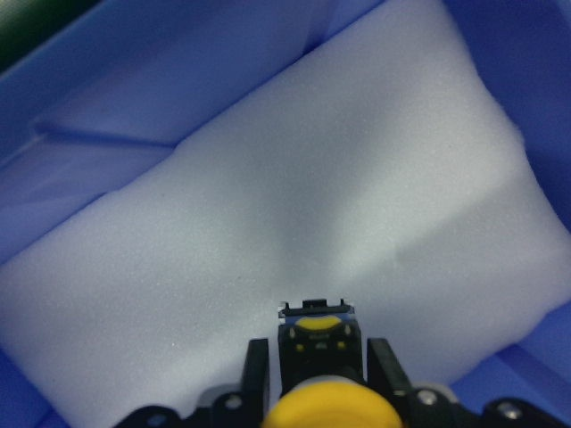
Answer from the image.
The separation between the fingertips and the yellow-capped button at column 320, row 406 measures 5 centimeters.
